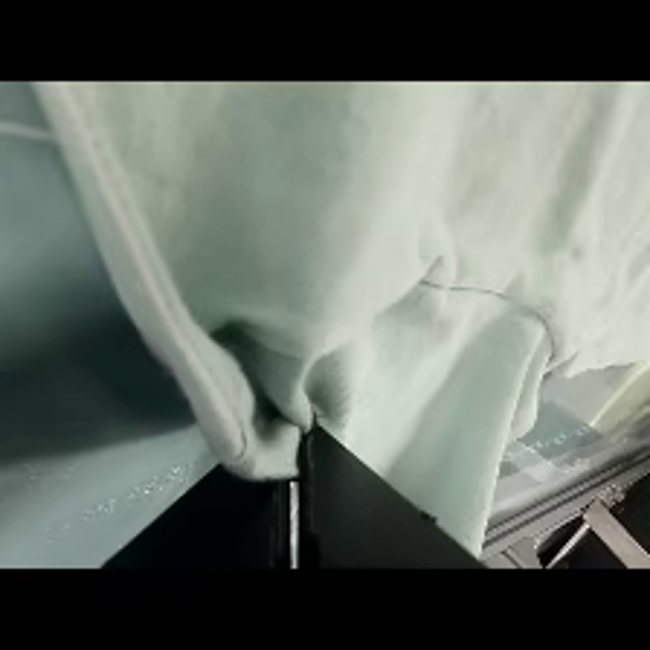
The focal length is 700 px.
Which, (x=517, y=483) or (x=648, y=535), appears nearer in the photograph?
(x=517, y=483)

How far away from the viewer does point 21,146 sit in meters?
0.09

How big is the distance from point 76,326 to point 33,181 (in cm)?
2.6

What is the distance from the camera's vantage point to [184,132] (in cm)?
9.8

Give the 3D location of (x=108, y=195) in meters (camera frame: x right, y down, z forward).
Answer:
(-0.027, -0.019, 0.096)

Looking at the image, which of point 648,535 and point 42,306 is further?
point 648,535

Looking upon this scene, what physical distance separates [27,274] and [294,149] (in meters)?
0.04

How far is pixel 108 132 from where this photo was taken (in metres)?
0.09

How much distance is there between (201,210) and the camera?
4.31 inches

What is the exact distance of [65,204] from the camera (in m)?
0.10

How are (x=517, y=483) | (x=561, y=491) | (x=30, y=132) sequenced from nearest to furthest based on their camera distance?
(x=30, y=132)
(x=517, y=483)
(x=561, y=491)

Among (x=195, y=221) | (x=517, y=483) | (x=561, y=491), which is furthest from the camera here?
(x=561, y=491)

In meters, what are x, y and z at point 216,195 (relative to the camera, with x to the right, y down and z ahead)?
(-0.014, -0.022, 0.109)

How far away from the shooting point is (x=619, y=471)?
0.56 meters

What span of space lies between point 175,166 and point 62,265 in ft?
0.07

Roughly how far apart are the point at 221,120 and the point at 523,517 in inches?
16.16

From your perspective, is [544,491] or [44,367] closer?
[44,367]

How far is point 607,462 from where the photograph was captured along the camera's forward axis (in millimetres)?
529

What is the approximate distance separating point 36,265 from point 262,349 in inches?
1.74

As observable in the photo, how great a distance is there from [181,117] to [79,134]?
15mm

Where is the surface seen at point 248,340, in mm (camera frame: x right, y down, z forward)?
(-10, 1, 127)

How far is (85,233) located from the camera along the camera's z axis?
0.329ft

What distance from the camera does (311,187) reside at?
11.5cm
